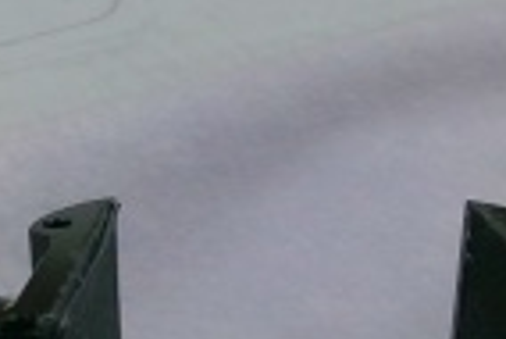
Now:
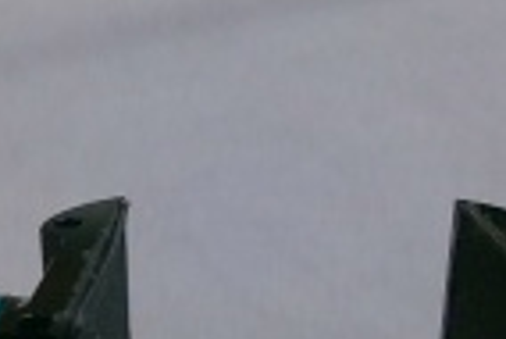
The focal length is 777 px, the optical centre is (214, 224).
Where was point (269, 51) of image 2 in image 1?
out of view
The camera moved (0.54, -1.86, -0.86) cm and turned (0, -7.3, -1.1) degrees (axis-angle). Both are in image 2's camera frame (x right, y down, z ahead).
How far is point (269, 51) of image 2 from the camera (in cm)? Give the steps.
Match in image 1: out of view, so can't triangulate
Depth ≈ 26.9 cm
